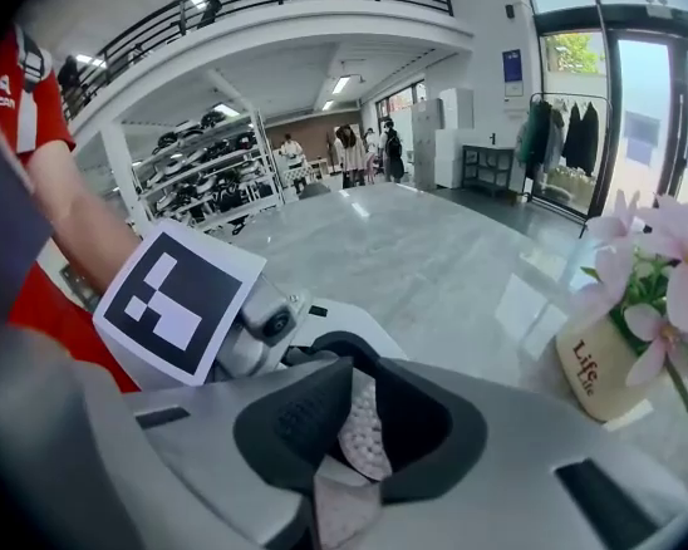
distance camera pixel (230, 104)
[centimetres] Roughly 234.2 cm.
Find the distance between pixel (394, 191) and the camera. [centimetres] Close to 63.7 cm.
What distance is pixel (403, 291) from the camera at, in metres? Roughly 0.255 m.
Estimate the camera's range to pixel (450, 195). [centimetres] Its depth is about 221.8 cm.
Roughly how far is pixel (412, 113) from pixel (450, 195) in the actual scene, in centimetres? I'd say 186.1 cm.
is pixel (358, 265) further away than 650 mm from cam no
